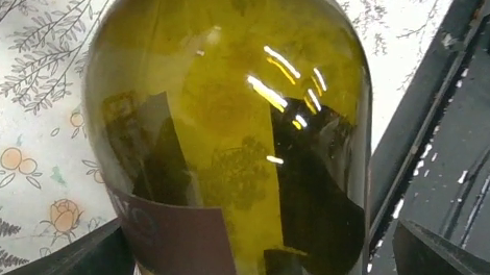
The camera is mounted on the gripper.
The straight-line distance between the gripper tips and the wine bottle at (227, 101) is 2.8 inches.
